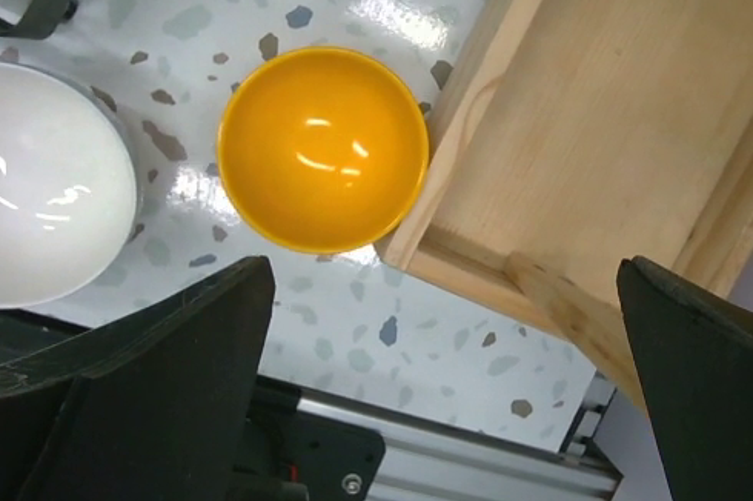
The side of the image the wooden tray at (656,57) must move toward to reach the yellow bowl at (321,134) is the left.
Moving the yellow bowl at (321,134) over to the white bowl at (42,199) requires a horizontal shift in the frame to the left.
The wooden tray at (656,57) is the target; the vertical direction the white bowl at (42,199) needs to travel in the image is up.
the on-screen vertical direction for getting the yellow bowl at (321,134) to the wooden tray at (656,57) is up
